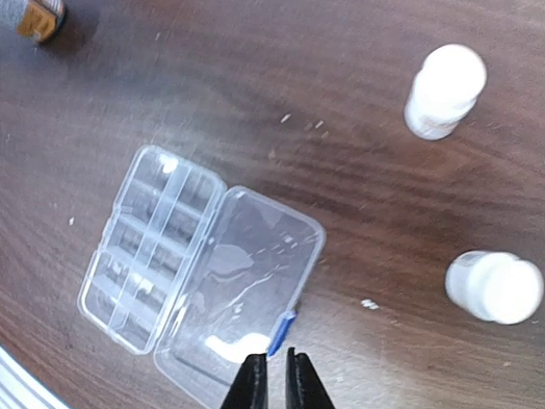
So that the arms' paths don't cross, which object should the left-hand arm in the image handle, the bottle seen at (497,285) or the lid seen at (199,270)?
the lid
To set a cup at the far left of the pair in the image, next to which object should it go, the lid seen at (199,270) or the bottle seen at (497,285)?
the lid
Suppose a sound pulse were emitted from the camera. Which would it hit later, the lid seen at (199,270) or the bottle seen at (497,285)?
the lid
